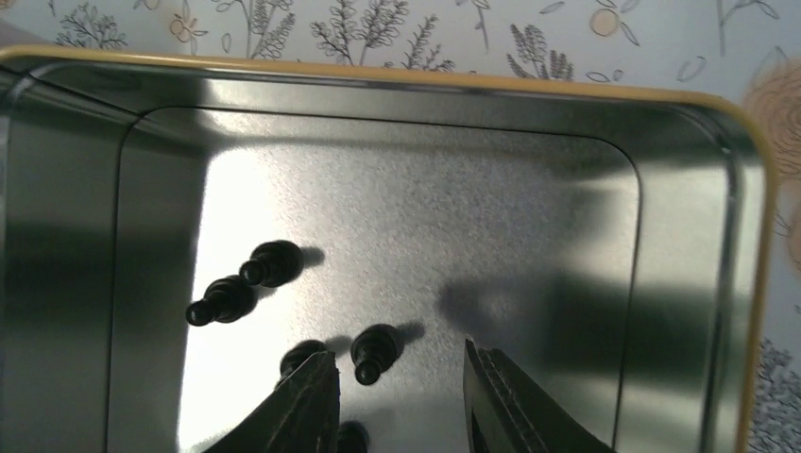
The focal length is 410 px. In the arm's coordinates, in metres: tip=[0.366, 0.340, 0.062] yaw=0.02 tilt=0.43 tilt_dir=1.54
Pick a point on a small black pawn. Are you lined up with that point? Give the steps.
Small black pawn: at (271, 269)
Where the gripper would land: (409, 325)
Offset right in the picture: about -0.045 m
Offset up in the picture: about 0.021 m
Picture right, in the arm's axes = (cos(yaw), sin(yaw)) = (cos(0.02), sin(0.02)) = (1.000, 0.020)
Picture up, in the arm's axes = (-sin(yaw), cos(yaw)) = (-0.020, 1.000)
Move = offset right * picture right + offset up * picture up = -0.045 * (1.000, 0.020) + 0.021 * (-0.020, 1.000) = (-0.045, 0.020) m
Target = tip + move = (0.366, 0.340) + (-0.045, 0.020) = (0.321, 0.360) m
Distance to move = sqrt((-0.045)^2 + 0.020^2) = 0.049 m
Lined up (within 0.02 m)? 0.049 >= 0.02, so no
